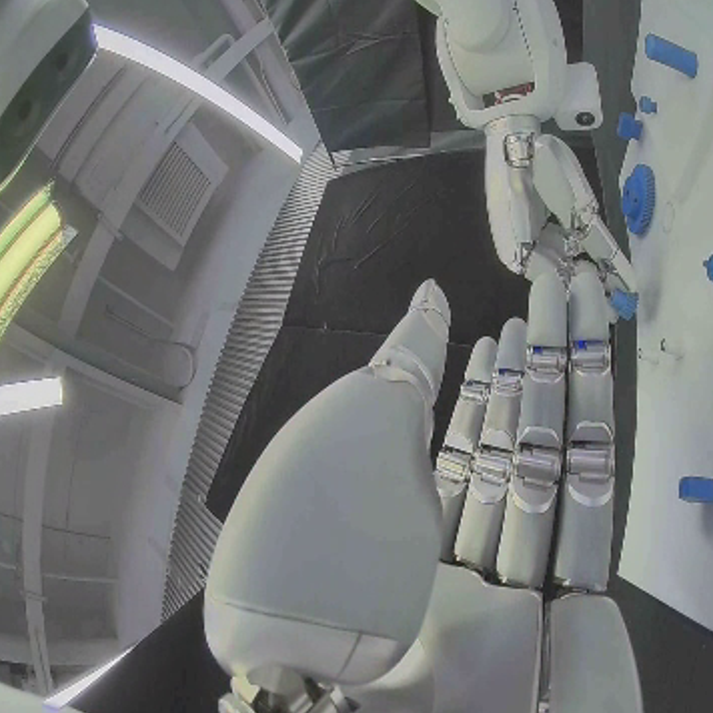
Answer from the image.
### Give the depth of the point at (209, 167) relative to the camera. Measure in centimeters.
Around 194.9 cm.

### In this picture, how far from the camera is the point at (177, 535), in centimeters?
It's 132.3 cm away.

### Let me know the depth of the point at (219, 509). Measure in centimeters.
The depth is 110.3 cm.

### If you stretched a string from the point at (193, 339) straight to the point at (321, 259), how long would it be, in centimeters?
Roughly 110.8 cm.

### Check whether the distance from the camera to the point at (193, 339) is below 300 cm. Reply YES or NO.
YES

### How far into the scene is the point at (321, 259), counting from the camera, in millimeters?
Maybe 1299 mm.

